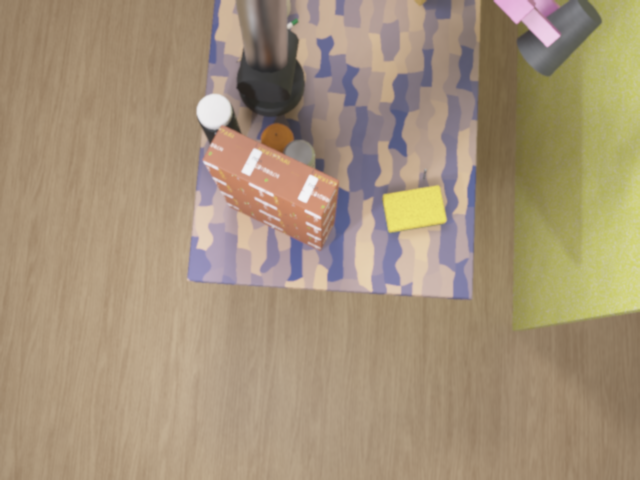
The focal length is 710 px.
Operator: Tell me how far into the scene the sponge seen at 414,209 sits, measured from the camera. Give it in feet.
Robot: Roughly 4 ft.
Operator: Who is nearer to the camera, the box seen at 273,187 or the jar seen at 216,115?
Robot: The box.
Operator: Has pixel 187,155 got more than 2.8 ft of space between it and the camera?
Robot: Yes.
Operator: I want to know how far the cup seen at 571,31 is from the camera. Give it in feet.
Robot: Roughly 3 ft.
